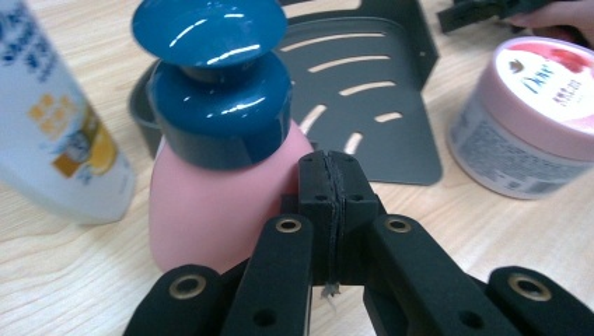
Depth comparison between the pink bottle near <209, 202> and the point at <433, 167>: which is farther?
The point at <433, 167> is further.
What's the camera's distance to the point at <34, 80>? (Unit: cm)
The camera is 11.9 cm from the point at <34, 80>.
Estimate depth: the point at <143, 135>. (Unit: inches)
About 7.7 in from the camera.
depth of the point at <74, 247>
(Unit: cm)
The point at <74, 247> sits about 17.8 cm away.
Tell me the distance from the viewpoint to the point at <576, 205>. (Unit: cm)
I'd say 22.3 cm.
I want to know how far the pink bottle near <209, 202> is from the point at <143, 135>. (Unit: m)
About 0.124 m, straight-line.
